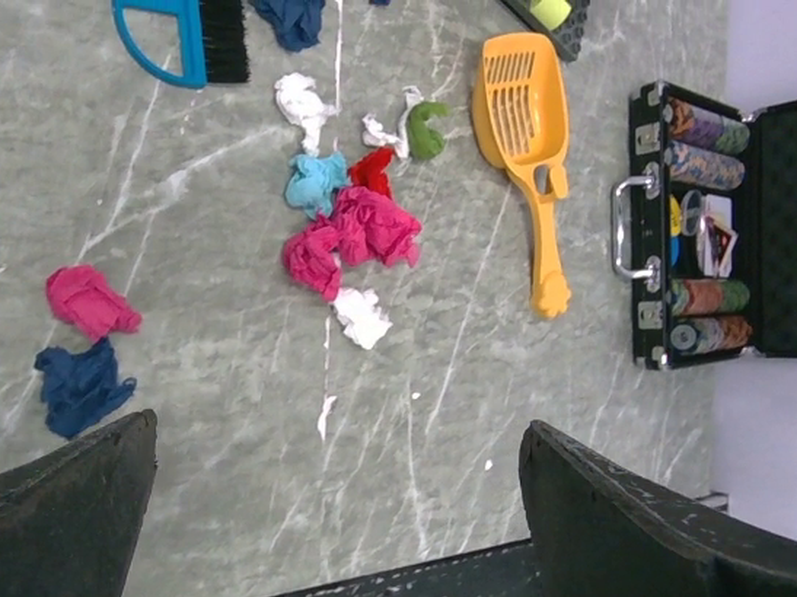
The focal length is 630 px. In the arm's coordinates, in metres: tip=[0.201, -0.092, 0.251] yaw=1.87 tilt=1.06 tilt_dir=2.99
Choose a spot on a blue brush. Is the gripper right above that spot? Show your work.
Blue brush: at (210, 29)
Spot straight below the gripper: (85, 388)
Offset right in the picture ≈ 0.069 m
Offset up in the picture ≈ 0.216 m
Picture right, in the arm's axes = (cos(yaw), sin(yaw)) = (cos(1.87), sin(1.87)) = (-0.295, 0.956)
Picture up, in the arm's axes = (-sin(yaw), cos(yaw)) = (-0.956, -0.295)
Move = offset right · picture right + offset up · picture up = 0.069 · (-0.295, 0.956) + 0.216 · (-0.956, -0.295) = (-0.227, 0.002) m
New position = tip + move = (0.201, -0.092) + (-0.227, 0.002) = (-0.026, -0.090) m
Length of the move = √((-0.227)² + 0.002²) = 0.227 m
Lined up (within 0.02 m)? 0.227 ≥ 0.02, so no
